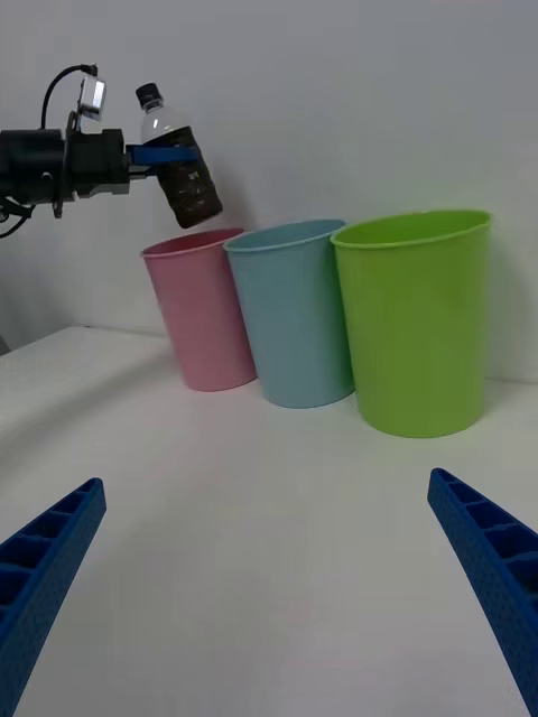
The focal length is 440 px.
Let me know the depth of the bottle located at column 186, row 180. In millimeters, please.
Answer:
507 mm.
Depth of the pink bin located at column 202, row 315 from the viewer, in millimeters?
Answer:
587 mm.
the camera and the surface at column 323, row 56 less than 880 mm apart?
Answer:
Yep.
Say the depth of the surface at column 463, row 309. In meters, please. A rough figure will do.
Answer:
0.39 m.
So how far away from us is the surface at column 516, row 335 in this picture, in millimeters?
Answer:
496 mm.
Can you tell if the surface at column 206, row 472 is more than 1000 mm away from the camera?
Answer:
Nope.
